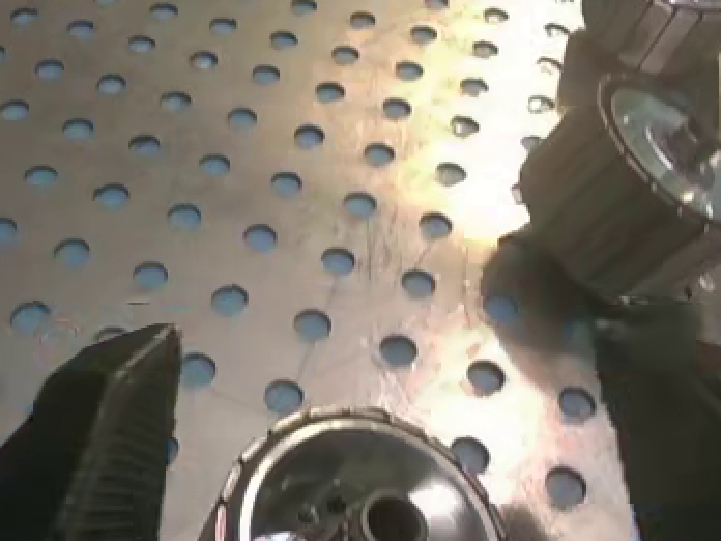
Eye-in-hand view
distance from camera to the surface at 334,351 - 14cm
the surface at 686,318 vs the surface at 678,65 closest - The surface at 686,318
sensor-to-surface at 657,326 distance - 15cm
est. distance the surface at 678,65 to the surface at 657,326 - 8cm
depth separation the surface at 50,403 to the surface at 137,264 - 6cm
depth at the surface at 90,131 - 17cm
